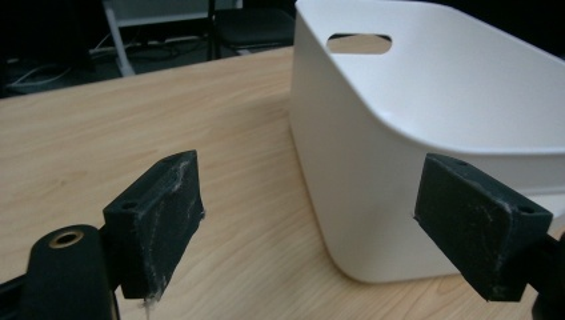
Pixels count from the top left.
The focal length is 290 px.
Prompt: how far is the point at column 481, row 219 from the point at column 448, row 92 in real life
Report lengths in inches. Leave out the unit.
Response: 12

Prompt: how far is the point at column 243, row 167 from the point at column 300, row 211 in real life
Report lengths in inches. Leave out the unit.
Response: 3

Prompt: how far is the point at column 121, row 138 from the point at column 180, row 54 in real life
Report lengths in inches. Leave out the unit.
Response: 71

